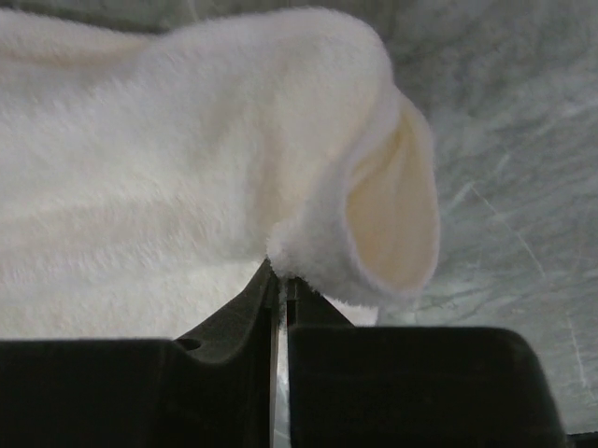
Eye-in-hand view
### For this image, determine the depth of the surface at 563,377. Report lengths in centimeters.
It's about 23.6cm away.

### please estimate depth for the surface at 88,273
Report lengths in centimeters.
Depth: 14.4cm.

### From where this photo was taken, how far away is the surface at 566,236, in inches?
6.2in.

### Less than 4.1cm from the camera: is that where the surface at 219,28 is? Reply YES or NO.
NO

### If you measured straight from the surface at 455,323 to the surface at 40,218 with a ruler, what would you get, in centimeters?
18.5cm

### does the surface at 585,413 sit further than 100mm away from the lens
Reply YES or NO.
YES

